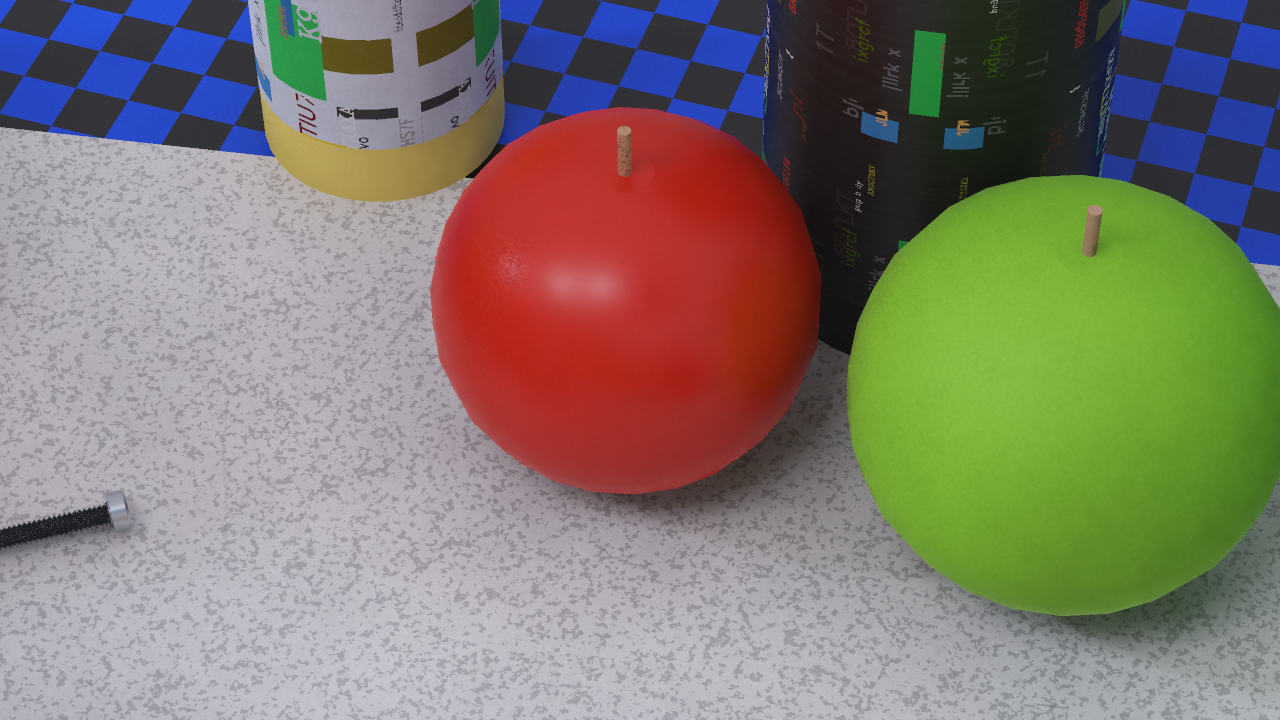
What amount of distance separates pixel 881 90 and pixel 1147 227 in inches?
2.20

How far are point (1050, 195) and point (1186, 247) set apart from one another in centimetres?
2.6

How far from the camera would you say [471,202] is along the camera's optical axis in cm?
58.7

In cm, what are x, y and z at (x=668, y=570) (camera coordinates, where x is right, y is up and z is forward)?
(0.5, -3.9, 60.1)

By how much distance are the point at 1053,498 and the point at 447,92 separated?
16.9 centimetres

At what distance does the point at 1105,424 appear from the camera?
54.2 centimetres

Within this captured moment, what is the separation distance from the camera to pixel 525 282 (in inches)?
22.46

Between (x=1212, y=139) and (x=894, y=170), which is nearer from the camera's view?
(x=894, y=170)

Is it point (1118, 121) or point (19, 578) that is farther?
point (1118, 121)

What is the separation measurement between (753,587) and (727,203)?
0.07 metres

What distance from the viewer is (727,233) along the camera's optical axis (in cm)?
57.3

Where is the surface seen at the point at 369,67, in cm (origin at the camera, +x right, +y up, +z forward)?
(-5.3, 5.8, 63.8)

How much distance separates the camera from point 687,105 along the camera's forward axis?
0.69 m

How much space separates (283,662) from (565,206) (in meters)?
0.10

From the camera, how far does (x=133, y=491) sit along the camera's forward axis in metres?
0.61

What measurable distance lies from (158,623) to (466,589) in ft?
0.19

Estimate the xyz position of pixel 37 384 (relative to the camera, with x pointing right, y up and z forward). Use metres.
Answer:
(-0.118, -0.005, 0.633)

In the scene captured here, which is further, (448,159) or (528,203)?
(448,159)

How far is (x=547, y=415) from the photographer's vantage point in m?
0.57

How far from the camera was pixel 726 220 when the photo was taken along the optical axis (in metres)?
0.57

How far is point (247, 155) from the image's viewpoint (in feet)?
2.21
